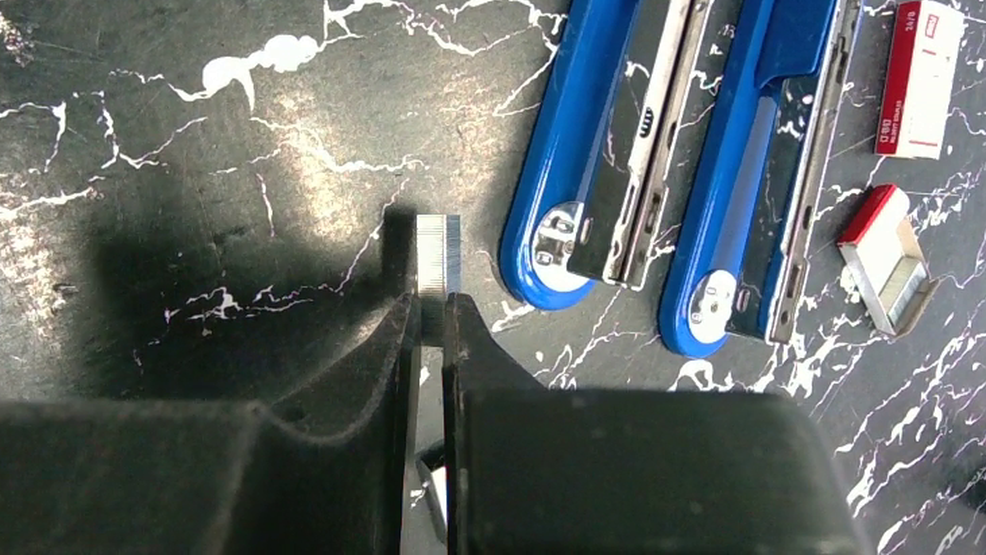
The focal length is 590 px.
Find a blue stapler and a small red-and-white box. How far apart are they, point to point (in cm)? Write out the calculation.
Blue stapler: pixel (583, 220), depth ≈ 17.0 cm
Small red-and-white box: pixel (877, 243), depth ≈ 27.5 cm
Gap in the image plane ≈ 16.2 cm
Depth gap = 27.5 − 17.0 = 10.5 cm
Total distance = √(gap in the image plane² + depth gap²) = √(16.2² + 10.5²) = 19.3 cm
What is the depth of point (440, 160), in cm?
16.7
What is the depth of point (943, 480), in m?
0.37
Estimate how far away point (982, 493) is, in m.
0.41
